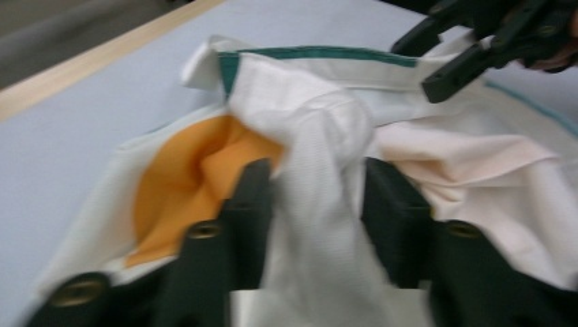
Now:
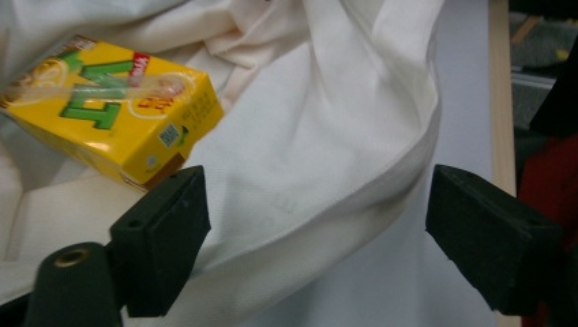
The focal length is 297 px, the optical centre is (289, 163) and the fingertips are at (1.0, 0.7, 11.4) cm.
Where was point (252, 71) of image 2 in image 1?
[458, 204]
